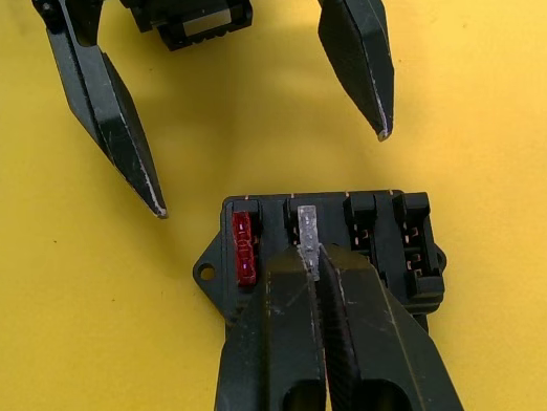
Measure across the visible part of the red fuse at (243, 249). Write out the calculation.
Real size: about 2.2 cm
Endpoints: (240, 211), (247, 285)
Apparent size = sqrt((247 - 240)^2 + (285 - 211)^2) = 74 px
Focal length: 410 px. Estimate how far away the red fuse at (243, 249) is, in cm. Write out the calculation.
Distance = focal length * real size / apparent size = 410 * 2.2 / 74 = 12.2 cm
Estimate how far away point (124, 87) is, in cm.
12.8
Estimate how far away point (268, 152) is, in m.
0.154
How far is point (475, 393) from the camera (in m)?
0.127
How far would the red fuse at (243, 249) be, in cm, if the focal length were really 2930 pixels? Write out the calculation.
Distance = focal length * real size / apparent size = 2930 * 2.2 / 74 = 87.1 cm
